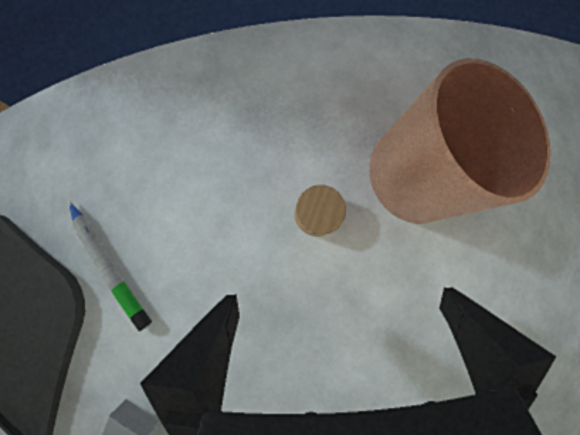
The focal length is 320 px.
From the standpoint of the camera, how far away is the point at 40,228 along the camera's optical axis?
0.23 metres

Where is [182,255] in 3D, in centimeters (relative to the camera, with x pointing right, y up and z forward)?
(-8.1, -2.8, 22.9)

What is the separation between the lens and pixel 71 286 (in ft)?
0.69

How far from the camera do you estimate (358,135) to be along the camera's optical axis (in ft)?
0.80

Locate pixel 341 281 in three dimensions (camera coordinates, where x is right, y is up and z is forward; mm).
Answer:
(38, -47, 231)

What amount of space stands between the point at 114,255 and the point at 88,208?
4.7cm

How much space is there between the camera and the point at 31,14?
0.25m

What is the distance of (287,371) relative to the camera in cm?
22.2

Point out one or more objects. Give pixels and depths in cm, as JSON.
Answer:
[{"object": "cylinder", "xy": [319, 210], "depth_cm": 21.1}, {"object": "cube", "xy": [128, 430], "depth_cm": 18.0}, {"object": "tray", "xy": [16, 330], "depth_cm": 21.2}, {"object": "marker", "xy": [108, 269], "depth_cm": 21.3}, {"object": "mug", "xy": [475, 136], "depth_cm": 20.1}]

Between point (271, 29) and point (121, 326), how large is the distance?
11.16 inches

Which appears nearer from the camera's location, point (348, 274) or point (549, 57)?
point (348, 274)

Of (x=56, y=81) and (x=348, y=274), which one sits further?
(x=56, y=81)

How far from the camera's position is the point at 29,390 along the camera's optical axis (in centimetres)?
20.5

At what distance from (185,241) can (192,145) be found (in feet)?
0.25

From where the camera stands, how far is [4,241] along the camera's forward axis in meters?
0.22

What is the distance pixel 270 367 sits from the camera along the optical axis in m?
0.22

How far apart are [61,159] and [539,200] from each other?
1.481 ft
